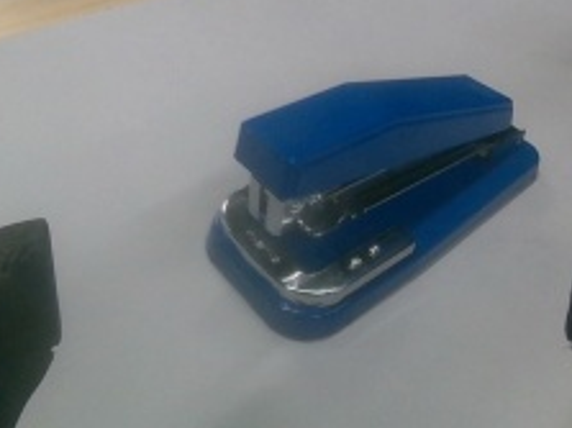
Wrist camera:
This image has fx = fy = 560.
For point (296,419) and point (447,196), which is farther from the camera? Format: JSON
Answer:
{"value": "point (447,196)"}
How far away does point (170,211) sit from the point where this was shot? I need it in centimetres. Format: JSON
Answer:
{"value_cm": 20.3}
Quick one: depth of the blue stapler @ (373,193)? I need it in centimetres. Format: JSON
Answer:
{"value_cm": 18.0}
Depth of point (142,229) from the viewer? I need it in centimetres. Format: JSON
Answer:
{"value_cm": 19.6}
